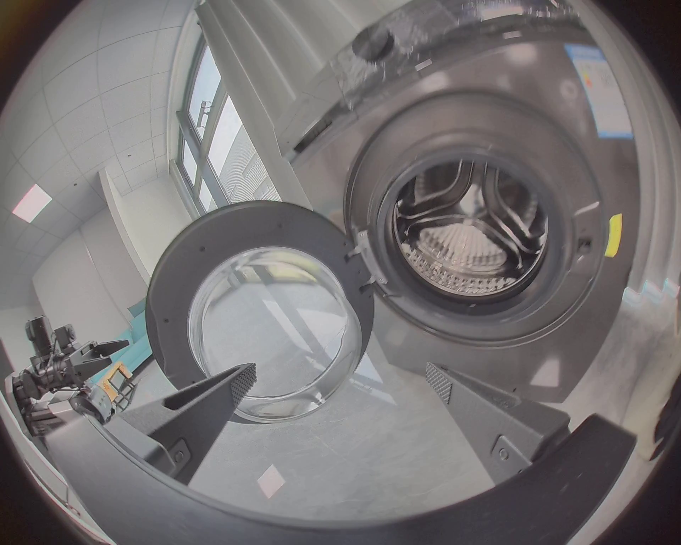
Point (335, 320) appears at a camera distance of 366 mm.
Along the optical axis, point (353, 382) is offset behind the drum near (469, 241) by 176 mm.
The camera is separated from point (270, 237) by 288 mm.
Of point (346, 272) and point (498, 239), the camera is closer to point (346, 272).
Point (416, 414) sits 453 mm from the camera.
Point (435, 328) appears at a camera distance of 380 mm.
